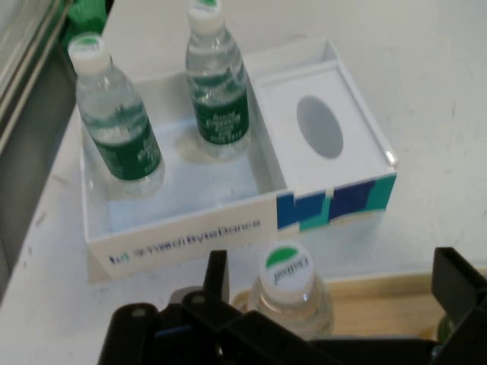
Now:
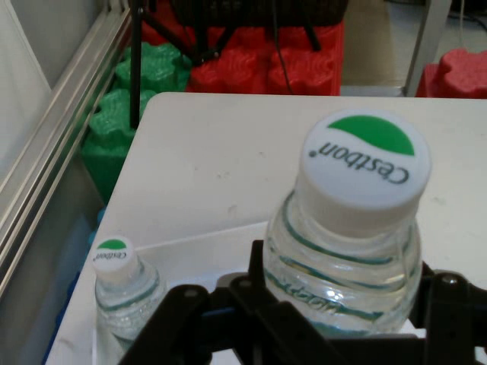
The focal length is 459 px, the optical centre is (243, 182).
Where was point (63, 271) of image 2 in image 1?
hidden
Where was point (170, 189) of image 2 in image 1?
[146, 58]
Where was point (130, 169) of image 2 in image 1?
[108, 43]
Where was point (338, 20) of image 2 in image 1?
out of view
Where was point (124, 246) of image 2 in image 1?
[97, 45]
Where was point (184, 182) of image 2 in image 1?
[159, 52]
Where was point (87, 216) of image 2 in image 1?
hidden
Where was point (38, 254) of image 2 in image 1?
[30, 144]
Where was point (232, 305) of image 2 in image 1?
on the gripper
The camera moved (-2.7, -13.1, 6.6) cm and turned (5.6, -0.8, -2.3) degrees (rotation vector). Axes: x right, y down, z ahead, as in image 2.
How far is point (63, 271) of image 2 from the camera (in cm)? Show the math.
Match in image 1: hidden, so can't triangulate
Depth ≈ 92.5 cm
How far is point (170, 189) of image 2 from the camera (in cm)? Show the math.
Match in image 1: (146, 58)
Lens distortion: small
Without the rotation = (146, 58) rotated by (-5.6, 0.8, 2.3) degrees = (159, 102)
Parallax in y = 102 - 189 = -87 px
Pixels from centre = 102 - 182 = -80 px
Depth = (focal length × move down - pixels from centre × move ahead) / parallax = (459 × (-13.1) - (-80) × 6.6) / (-87) = (-6012.9 - (-528)) / (-87) = -5484.9 / (-87) = 63.0 cm
